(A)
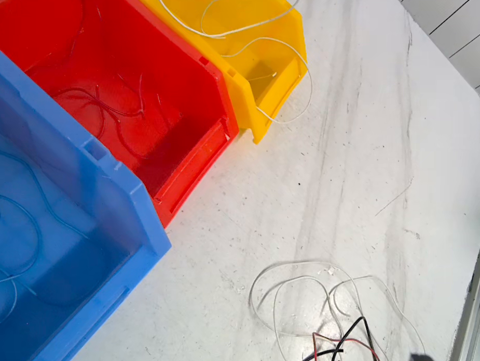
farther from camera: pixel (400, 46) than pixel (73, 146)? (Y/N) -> Y
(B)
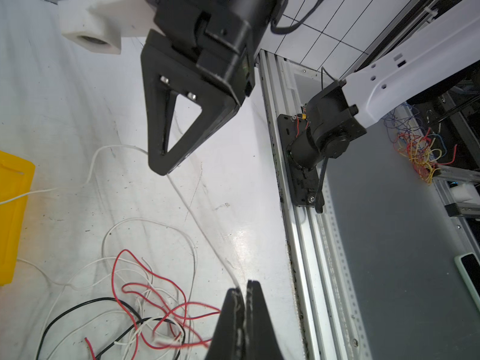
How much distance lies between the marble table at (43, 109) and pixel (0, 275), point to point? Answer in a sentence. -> The distance from the marble table at (43, 109) to pixel (0, 275) is 20.2 cm.
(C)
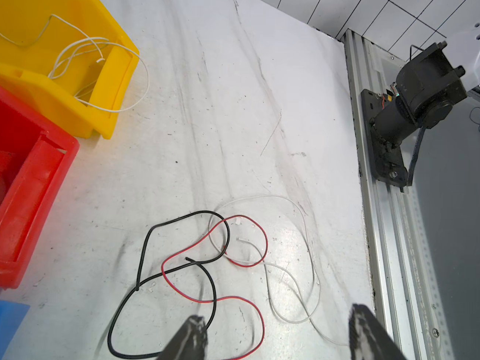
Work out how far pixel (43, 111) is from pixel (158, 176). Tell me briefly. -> The Euclidean distance from pixel (43, 111) to pixel (158, 176) measures 10.5 cm.
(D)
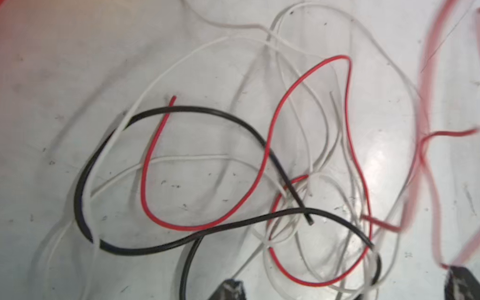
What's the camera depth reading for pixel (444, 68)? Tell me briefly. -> From the lens, pixel (444, 68) is about 18.0 cm away.
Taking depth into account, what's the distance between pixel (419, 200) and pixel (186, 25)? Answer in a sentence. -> The direct distance between pixel (419, 200) and pixel (186, 25) works out to 15.8 cm.
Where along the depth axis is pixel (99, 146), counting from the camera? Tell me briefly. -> The distance from the camera to pixel (99, 146) is 15.3 cm.
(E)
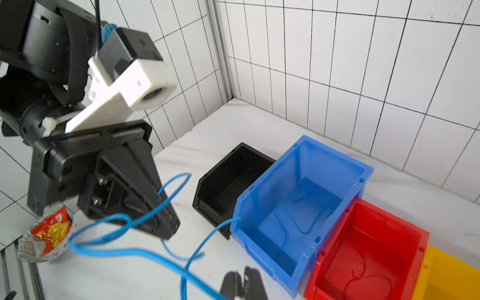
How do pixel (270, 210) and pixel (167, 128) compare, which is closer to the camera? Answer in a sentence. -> Between pixel (270, 210) and pixel (167, 128), the one that comes first in depth is pixel (270, 210).
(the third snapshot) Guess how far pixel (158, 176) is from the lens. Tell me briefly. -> The depth at pixel (158, 176) is 27.7 cm.
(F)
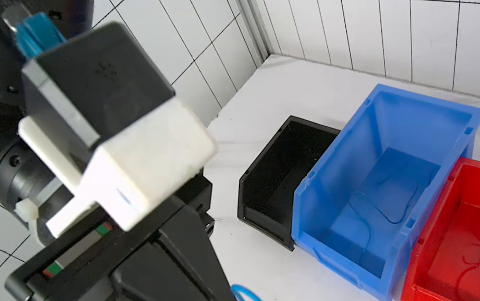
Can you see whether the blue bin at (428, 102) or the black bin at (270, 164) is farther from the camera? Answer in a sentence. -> Ranking the blue bin at (428, 102) and the black bin at (270, 164) by depth, the farther comes out as the black bin.
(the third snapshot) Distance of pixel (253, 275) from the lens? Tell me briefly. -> The z-distance from the camera to pixel (253, 275) is 26.3 cm.
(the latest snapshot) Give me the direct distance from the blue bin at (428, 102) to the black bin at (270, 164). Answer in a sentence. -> Measured point to point, the blue bin at (428, 102) and the black bin at (270, 164) are 25.4 cm apart.
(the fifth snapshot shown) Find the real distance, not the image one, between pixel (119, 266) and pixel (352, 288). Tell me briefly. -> The distance separating pixel (119, 266) and pixel (352, 288) is roughly 45.9 cm.
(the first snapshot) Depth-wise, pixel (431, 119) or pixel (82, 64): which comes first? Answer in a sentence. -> In the comparison between pixel (431, 119) and pixel (82, 64), the closer to the camera is pixel (82, 64).
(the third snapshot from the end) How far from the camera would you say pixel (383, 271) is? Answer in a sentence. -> Relative to the camera, pixel (383, 271) sits at a depth of 16.9 cm.
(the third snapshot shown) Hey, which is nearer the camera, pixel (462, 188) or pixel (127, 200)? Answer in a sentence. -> Between pixel (462, 188) and pixel (127, 200), the one that comes first in depth is pixel (127, 200).
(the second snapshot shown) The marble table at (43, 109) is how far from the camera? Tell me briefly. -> The depth of the marble table at (43, 109) is 26.3 cm.
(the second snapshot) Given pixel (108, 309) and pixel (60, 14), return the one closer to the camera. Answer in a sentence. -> Of pixel (108, 309) and pixel (60, 14), the camera is closer to pixel (60, 14).
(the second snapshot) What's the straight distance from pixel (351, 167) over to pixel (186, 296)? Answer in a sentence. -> The actual distance between pixel (351, 167) and pixel (186, 296) is close to 43.4 cm.
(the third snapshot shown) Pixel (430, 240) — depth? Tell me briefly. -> Pixel (430, 240) lies at roughly 36.7 cm from the camera.
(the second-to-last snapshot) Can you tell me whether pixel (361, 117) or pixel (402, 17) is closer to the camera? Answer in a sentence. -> Of pixel (361, 117) and pixel (402, 17), the lower depth value goes to pixel (402, 17).
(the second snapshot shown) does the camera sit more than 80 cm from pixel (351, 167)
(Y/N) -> N
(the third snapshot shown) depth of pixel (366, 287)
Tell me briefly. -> From the lens, pixel (366, 287) is about 29.9 cm away.
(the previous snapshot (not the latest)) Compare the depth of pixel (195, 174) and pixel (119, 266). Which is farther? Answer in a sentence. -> Seen from the camera, of pixel (195, 174) and pixel (119, 266) the further one is pixel (195, 174).
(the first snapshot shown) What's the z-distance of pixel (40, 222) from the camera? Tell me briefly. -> The camera is separated from pixel (40, 222) by 28.8 cm.
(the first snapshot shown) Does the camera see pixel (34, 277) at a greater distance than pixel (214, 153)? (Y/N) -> N
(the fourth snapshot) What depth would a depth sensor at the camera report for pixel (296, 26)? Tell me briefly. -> From the lens, pixel (296, 26) is about 16.6 cm away.
